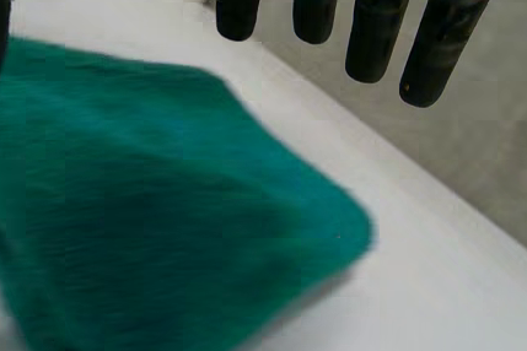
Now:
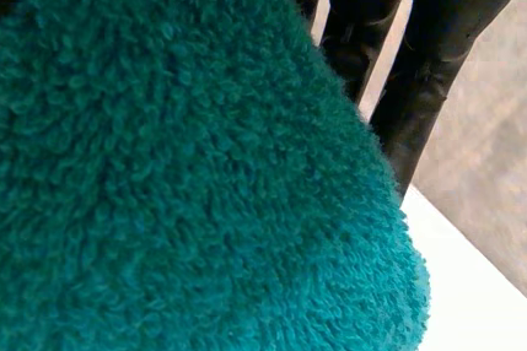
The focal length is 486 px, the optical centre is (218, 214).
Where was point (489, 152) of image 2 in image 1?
[509, 150]
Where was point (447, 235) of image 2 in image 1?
[482, 226]
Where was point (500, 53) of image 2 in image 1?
[510, 63]
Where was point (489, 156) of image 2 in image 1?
[510, 153]
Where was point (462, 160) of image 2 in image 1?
[487, 158]
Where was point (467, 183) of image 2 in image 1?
[494, 178]
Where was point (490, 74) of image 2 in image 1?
[503, 82]
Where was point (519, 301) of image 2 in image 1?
out of view
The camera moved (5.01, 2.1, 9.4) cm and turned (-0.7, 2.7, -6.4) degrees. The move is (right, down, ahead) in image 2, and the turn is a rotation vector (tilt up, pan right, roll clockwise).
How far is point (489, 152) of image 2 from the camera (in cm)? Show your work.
Match in image 1: (509, 150)
Lens distortion: small
Corrected for the turn = (509, 150) rotated by (0.7, -2.7, 6.4) degrees = (485, 177)
Shift in y = 177 − 152 = 25 px
Pixels from centre = 177 − 214 = -37 px
Depth = (focal length × move down − pixels from centre × move ahead) / shift = (486 × 2.1 − (-37) × 9.4) / 25 = (1020.6 − (-347.8)) / 25 = 1368.4 / 25 = 54.7 cm
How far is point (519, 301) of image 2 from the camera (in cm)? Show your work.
Match in image 1: out of view, so can't triangulate
Depth by eye ≈ 48.6 cm
